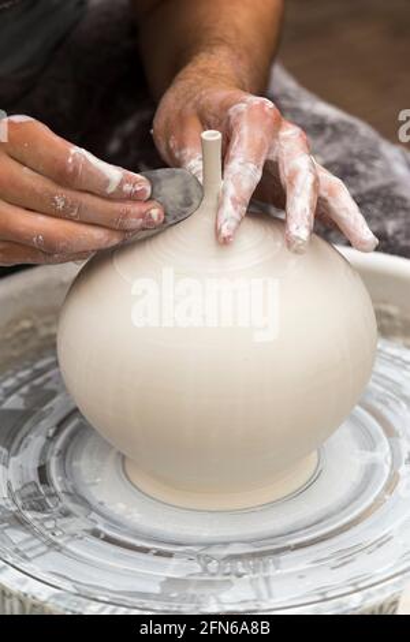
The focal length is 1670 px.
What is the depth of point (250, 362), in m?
0.98
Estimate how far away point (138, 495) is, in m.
1.07
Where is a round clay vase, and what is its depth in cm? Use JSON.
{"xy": [216, 355], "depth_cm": 98.2}
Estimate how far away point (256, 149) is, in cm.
103.4
